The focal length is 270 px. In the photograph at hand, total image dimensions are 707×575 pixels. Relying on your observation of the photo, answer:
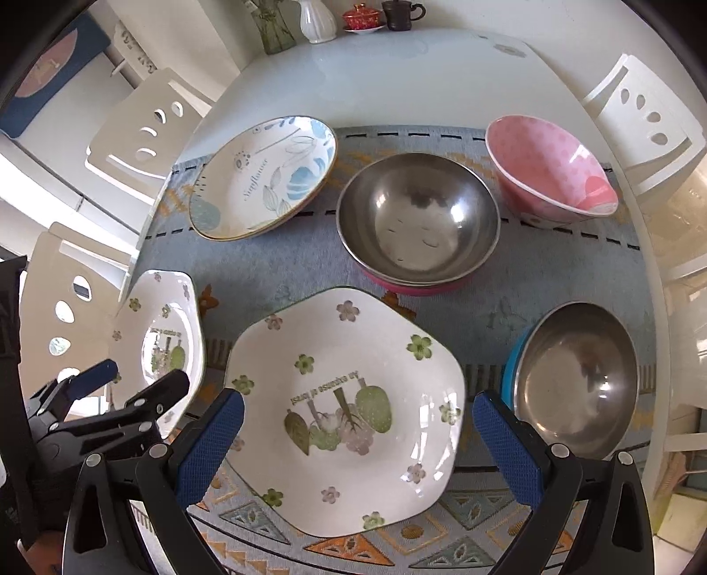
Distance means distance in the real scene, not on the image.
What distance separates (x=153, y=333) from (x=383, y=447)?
264mm

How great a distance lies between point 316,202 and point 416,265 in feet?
0.397

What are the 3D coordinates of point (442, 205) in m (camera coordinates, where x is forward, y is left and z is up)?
(0.193, -0.064, 0.075)

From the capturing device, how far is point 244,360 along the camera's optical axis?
193mm

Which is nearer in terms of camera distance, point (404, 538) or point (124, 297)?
point (404, 538)

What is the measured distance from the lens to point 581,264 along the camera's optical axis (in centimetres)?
18.1

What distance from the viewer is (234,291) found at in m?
0.241

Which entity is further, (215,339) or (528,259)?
(215,339)

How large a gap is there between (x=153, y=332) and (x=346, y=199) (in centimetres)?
25.2

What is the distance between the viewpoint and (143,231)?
30.9 centimetres

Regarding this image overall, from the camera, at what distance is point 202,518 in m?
0.185

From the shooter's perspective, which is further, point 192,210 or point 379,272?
point 192,210

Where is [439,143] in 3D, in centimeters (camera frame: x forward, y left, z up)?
(24.7, -8.6, 16.9)

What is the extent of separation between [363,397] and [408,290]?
8.1cm

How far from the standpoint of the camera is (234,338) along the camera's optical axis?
227mm

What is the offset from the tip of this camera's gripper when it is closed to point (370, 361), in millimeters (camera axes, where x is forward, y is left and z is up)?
(60, -8, -2)

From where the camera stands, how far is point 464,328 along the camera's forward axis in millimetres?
190

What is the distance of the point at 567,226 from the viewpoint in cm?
19.2

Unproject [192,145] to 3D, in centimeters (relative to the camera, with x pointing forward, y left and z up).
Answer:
(34.9, 27.7, 26.9)

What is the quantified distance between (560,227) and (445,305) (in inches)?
5.39

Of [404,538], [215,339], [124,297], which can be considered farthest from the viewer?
[124,297]

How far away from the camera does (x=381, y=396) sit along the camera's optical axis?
18.5 centimetres

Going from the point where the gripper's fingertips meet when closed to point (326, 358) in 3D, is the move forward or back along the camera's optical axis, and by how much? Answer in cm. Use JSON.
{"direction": "forward", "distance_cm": 7.0}

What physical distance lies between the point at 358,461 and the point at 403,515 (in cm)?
5.2

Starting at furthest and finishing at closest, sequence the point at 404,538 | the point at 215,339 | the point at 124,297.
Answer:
1. the point at 124,297
2. the point at 215,339
3. the point at 404,538

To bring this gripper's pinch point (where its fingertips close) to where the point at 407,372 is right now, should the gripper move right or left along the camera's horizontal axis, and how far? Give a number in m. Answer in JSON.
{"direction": "right", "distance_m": 0.031}

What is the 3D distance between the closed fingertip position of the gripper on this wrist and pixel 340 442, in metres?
0.079
